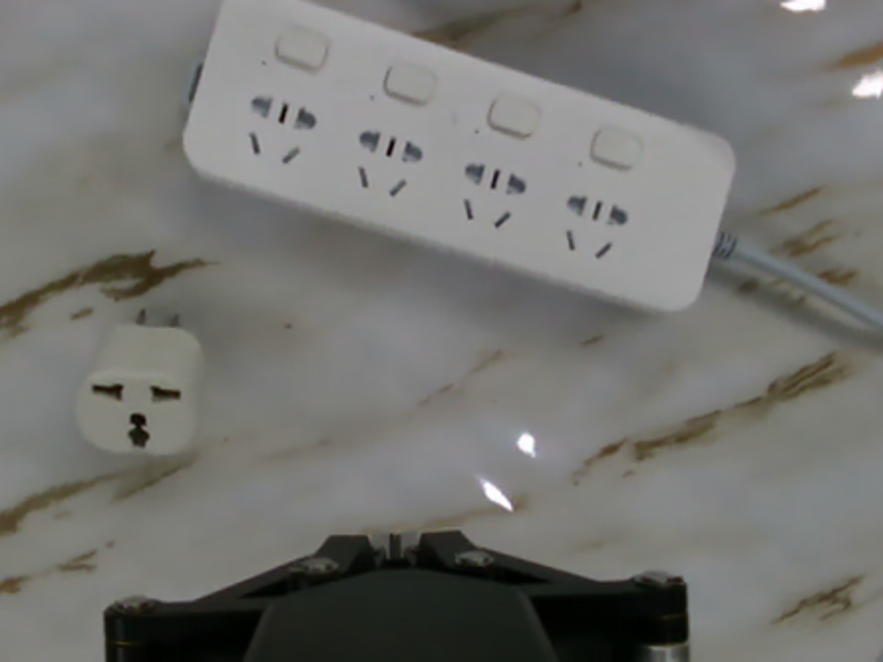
[request] For my lab report, what is the width of the power strip?
[reply] Around 72 millimetres, I'd say.
[request] I'm about to grab the white plug near (x=140, y=394). How wide is it?
[reply] Maybe 40 millimetres.
[request] What's the distance to the white plug near (x=140, y=394) from the camera position?
[reply] About 319 millimetres from the camera.
[request] Work out how long the power strip is.
[reply] Estimated 207 millimetres.
[request] Tell me how far it is between the power strip near (x=354, y=122) and the white plug near (x=140, y=394).
[reply] About 127 millimetres, straight-line.
